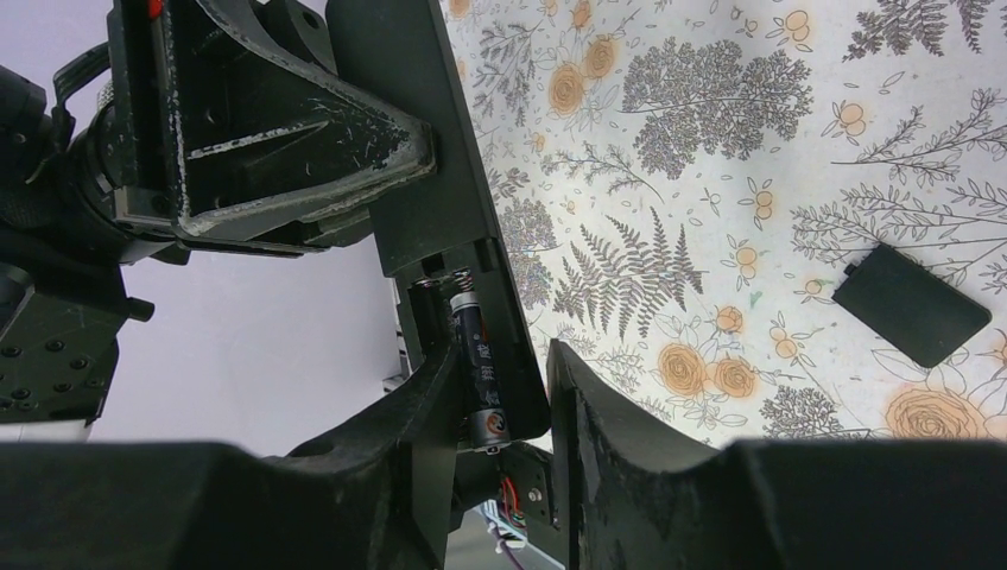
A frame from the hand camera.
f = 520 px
<question>Measure the width of the small black cover near (924, 317) from the image. (in meters) Leave out the unit.</question>
<answer>0.038</answer>
<question>depth from camera for the small black cover near (924, 317)
(in meters) Leave out the unit.</question>
<answer>0.248</answer>
